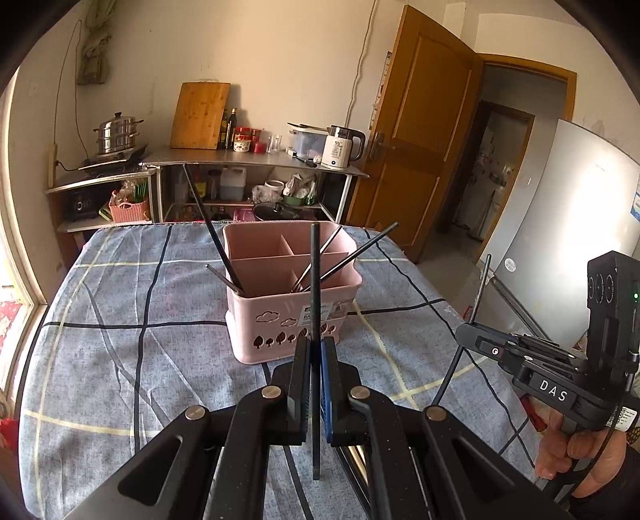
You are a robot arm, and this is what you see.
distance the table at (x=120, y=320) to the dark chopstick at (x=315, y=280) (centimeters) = 32.4
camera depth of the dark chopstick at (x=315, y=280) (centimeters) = 12.1
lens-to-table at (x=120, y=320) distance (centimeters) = 26.8
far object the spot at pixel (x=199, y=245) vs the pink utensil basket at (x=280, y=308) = spot at pixel (x=199, y=245)
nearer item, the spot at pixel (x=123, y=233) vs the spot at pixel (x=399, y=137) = spot at pixel (x=123, y=233)
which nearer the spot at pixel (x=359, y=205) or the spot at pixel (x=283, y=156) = spot at pixel (x=283, y=156)
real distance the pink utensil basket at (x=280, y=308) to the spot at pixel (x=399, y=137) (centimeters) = 147.5
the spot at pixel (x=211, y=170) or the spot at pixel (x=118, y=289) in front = spot at pixel (x=118, y=289)
